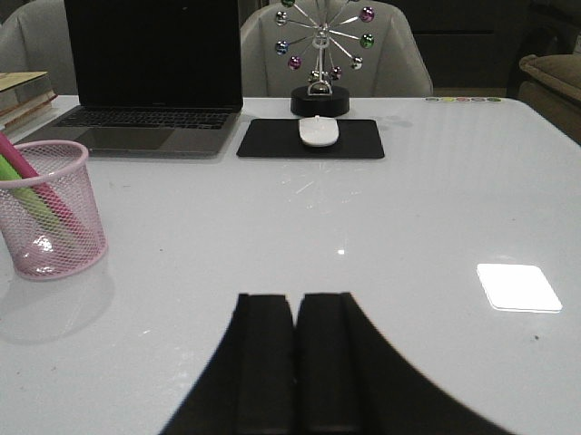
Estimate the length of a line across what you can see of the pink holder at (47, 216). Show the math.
True span ≈ 12.9 cm
Edge pixels: (53, 140), (53, 279)
Span in the image = 279 − 140 = 139 px
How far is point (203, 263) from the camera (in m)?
0.41
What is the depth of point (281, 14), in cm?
75.5
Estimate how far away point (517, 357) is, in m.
0.32
